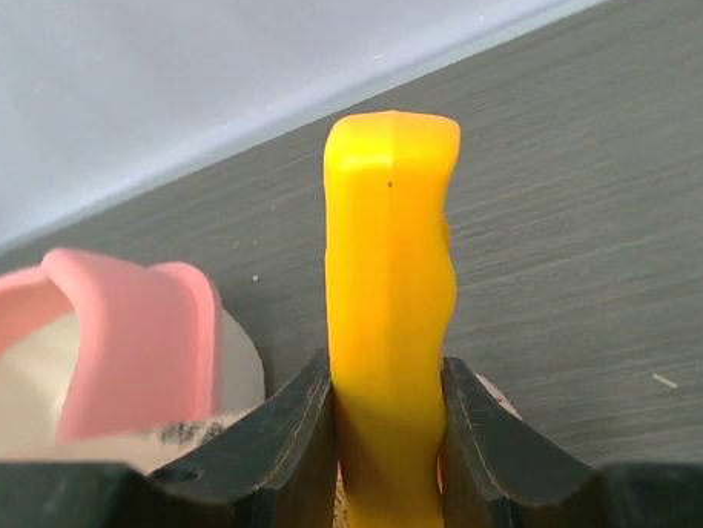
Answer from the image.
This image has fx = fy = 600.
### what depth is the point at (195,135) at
24.7 inches

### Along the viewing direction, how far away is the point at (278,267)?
18.9 inches

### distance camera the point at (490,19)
19.0 inches

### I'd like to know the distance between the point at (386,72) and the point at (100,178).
14.3 inches

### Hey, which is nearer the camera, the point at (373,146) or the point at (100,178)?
the point at (373,146)

